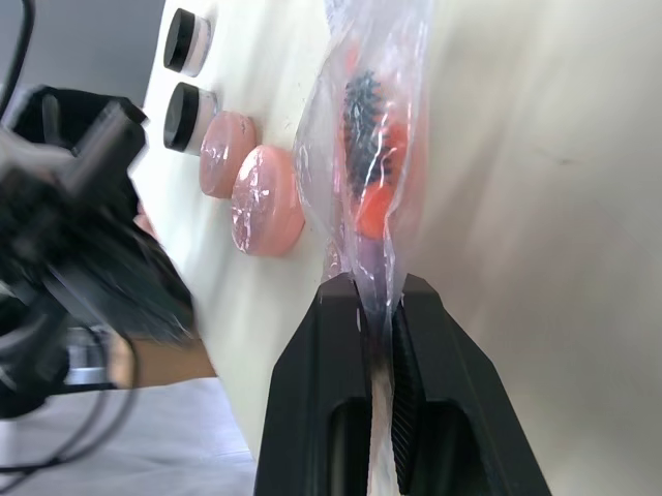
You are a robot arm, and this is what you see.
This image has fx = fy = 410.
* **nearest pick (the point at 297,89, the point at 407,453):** The point at 407,453
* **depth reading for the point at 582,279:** 90 mm
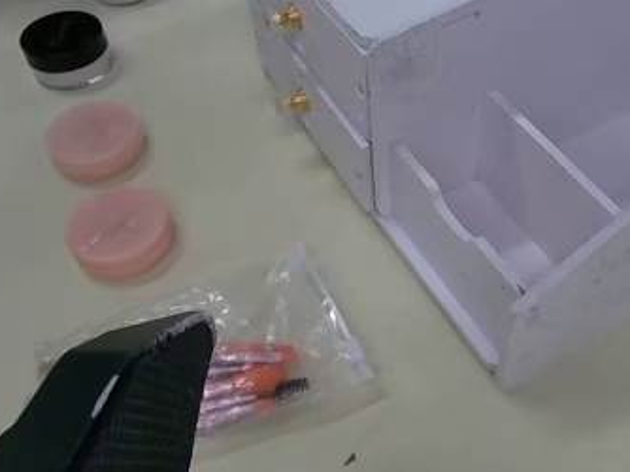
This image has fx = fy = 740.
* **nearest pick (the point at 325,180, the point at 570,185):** The point at 570,185
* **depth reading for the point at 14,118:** 495 mm
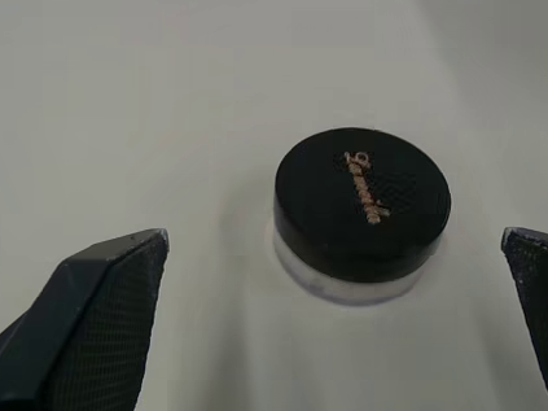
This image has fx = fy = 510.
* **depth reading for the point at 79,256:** 79 mm
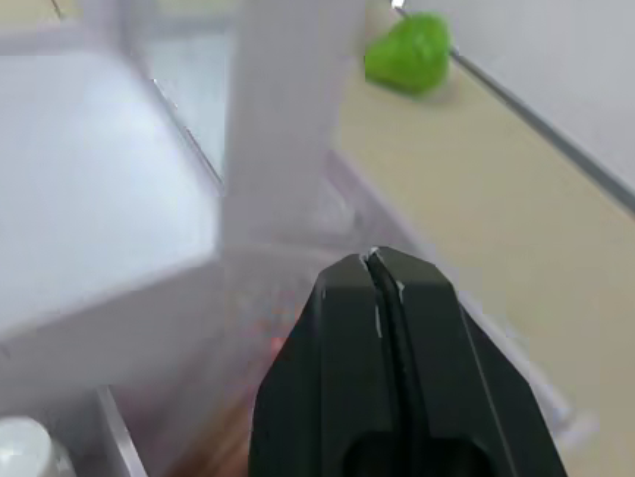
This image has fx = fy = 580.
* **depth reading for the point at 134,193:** 234 mm
